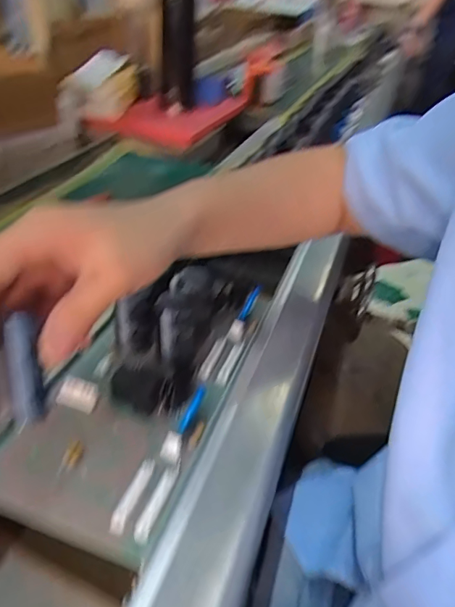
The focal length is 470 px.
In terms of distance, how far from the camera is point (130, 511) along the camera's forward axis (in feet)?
0.882

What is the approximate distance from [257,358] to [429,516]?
165 millimetres

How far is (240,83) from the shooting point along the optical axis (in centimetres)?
101.8

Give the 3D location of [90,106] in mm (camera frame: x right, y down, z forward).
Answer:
(-221, -317, 764)

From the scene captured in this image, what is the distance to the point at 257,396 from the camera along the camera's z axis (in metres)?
0.338

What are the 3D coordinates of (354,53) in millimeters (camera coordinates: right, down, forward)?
(498, -977, 1858)

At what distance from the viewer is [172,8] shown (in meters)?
0.775

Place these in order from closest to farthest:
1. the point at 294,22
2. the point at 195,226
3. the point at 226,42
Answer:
1. the point at 195,226
2. the point at 226,42
3. the point at 294,22

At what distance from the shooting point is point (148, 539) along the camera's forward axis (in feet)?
0.847

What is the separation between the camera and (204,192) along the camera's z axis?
0.994ft

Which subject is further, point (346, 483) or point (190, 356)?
point (346, 483)

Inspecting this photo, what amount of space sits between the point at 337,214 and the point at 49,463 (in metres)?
0.286

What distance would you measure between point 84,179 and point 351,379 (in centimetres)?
63.6

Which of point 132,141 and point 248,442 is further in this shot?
point 132,141

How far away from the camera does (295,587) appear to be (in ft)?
1.300

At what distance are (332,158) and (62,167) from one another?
1.256 feet

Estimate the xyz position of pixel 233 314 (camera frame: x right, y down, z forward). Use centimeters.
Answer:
(0.5, 1.0, 42.0)

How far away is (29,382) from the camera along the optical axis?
228mm

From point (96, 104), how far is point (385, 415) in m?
0.745

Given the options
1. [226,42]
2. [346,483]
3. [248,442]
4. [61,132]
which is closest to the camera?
[248,442]

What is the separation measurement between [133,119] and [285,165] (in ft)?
1.782

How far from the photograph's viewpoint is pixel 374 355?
888 millimetres

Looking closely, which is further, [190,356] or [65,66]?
[65,66]
